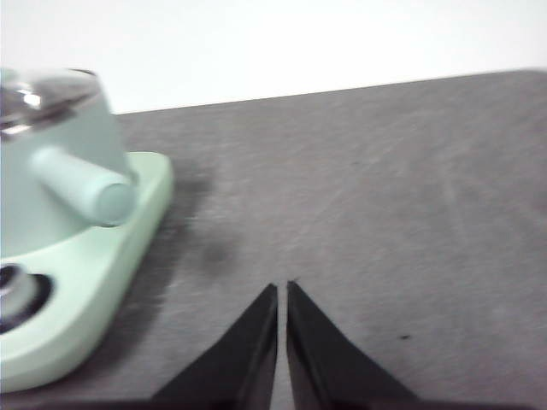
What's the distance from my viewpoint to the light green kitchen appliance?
About 0.213 m
